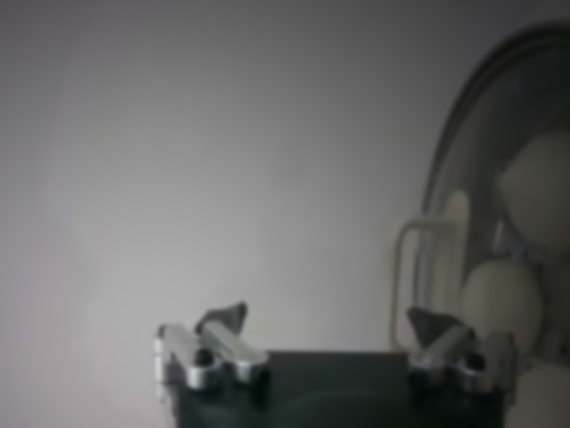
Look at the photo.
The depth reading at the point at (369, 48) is fifty-five centimetres.
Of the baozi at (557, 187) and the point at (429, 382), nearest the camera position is the point at (429, 382).
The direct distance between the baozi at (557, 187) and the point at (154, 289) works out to forty-nine centimetres.
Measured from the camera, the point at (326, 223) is fifty-five centimetres away.
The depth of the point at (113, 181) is fifty-seven centimetres.
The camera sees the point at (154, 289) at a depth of fifty-seven centimetres.
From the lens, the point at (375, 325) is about fifty-five centimetres away.
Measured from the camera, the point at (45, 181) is fifty-seven centimetres away.
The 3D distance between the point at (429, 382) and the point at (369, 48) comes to forty-nine centimetres.
